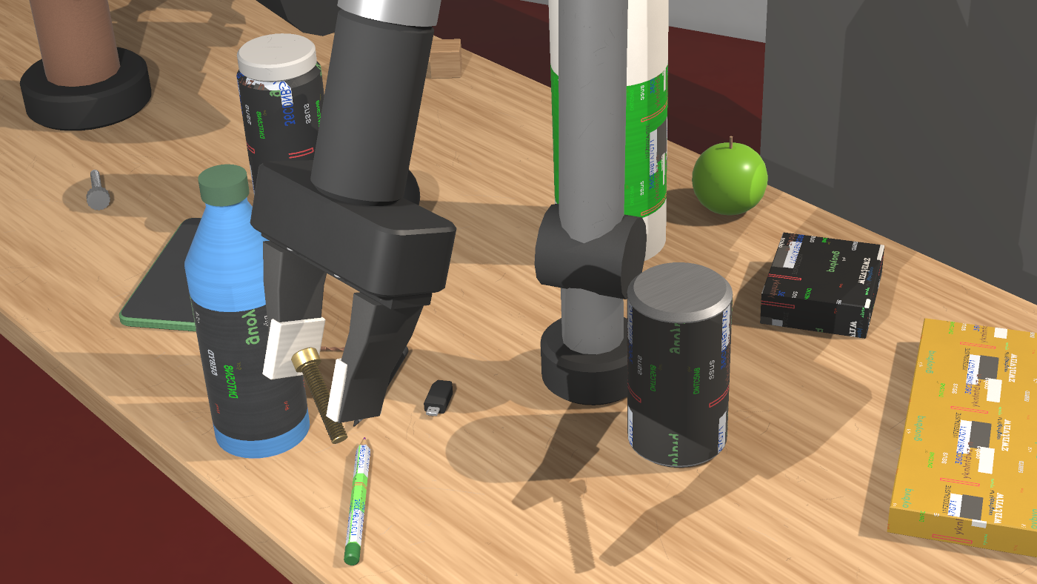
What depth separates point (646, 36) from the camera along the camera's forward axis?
1173 mm

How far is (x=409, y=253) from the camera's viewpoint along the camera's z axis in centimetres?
67.5

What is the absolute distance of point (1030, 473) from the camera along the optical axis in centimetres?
101.4

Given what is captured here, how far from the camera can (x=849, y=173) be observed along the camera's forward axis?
9.049ft

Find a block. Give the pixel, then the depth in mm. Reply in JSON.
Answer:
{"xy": [446, 58], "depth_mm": 1552}

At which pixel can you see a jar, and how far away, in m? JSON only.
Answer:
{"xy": [279, 98], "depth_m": 1.285}

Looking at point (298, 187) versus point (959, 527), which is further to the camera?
point (959, 527)

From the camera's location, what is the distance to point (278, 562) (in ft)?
3.387

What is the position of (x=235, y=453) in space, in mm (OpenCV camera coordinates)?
(-190, 108, 1093)

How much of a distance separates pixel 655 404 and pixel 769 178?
6.316ft

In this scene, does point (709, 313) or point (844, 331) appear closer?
point (709, 313)

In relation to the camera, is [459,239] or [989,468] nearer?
[989,468]

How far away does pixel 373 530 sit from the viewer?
3.367ft

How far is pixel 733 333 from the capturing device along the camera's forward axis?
119.0 cm

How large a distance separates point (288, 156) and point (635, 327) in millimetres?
413

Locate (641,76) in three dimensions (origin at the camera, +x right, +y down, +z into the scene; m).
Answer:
(0.090, -0.157, 1.188)

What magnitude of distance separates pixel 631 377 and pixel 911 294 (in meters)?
0.288

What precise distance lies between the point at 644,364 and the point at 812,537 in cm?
14.9

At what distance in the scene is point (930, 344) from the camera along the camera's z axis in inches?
44.55
